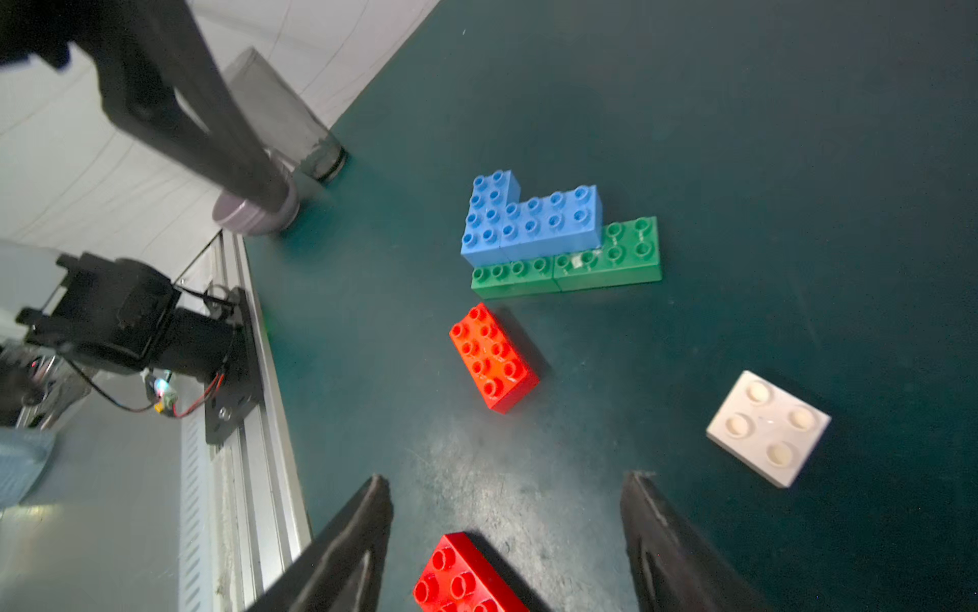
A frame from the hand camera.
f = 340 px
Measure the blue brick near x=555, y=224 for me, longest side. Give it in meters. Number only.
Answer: 0.067
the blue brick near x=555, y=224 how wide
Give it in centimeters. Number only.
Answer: 3.8
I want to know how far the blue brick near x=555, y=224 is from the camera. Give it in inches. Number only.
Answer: 8.7
